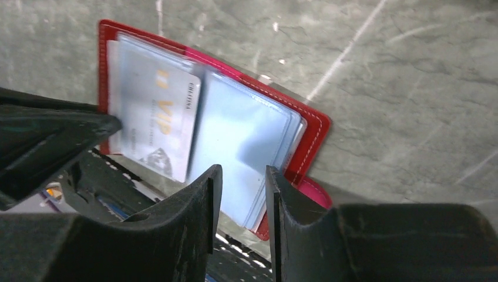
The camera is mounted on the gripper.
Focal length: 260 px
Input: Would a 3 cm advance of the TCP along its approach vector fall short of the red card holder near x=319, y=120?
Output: nope
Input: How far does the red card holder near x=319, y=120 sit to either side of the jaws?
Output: 4.1 cm to the right or so.
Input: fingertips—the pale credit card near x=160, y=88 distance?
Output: That's about 7.6 cm.
